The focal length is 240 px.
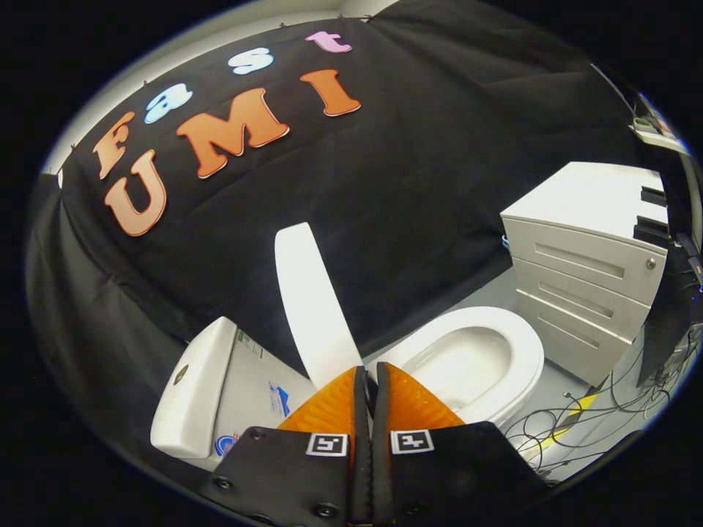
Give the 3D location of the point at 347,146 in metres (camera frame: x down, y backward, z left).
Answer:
(-0.513, -0.818, 0.024)

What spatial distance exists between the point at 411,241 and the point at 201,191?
88.8cm

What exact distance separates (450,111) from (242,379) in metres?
1.350

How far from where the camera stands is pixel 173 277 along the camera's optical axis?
809 millimetres

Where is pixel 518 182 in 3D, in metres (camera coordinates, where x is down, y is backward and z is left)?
(-0.507, -0.974, -0.864)

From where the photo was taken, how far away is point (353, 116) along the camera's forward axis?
788mm

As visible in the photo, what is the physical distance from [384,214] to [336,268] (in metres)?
0.317

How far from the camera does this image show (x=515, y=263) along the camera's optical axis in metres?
0.512

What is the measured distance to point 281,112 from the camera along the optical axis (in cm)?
70.5

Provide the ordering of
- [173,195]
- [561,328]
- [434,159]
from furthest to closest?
1. [434,159]
2. [173,195]
3. [561,328]

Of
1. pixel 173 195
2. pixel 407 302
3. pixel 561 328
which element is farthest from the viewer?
pixel 407 302

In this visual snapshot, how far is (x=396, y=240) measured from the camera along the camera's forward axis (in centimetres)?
99.5

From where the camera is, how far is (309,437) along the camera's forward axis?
0.210ft

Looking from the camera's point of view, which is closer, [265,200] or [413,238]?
[265,200]

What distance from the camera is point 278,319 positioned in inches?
39.05

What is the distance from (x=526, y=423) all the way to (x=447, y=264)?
0.884m

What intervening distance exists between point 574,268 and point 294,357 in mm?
1194

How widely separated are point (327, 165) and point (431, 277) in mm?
740

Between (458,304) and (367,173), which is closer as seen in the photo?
(367,173)

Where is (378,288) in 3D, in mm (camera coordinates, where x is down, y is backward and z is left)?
(129, -1060, -122)

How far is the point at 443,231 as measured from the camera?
1.032m

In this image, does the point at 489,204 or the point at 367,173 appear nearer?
the point at 367,173

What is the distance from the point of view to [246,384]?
311mm
